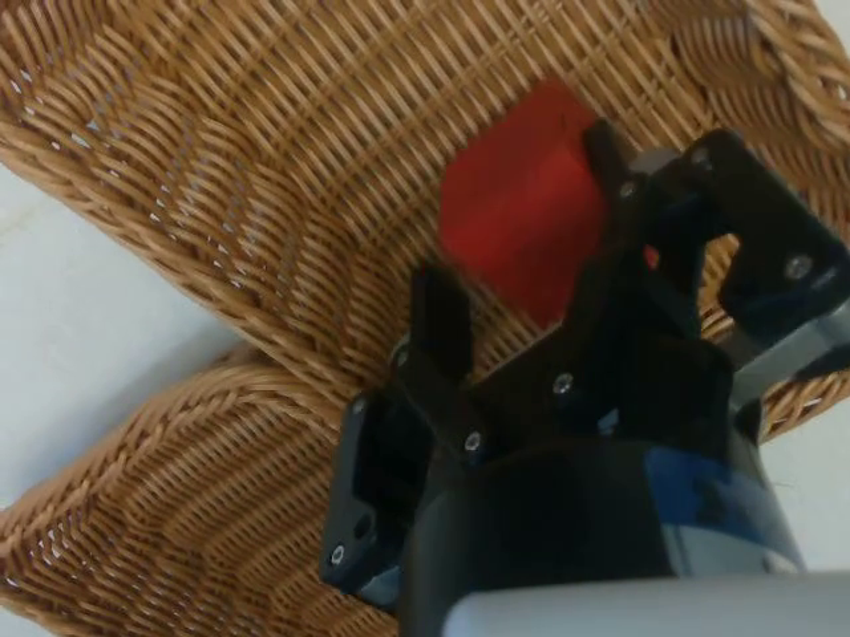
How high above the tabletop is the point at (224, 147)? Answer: 2.3 cm.
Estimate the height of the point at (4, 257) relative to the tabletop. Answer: 0.0 cm.
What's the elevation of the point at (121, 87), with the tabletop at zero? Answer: 3.0 cm.
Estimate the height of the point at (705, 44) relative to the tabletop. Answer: 3.1 cm.
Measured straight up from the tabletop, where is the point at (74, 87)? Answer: 4.1 cm.
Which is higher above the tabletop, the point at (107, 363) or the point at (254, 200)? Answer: The point at (254, 200).
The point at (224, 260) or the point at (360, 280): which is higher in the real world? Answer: The point at (224, 260).
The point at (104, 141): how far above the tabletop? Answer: 4.9 cm.
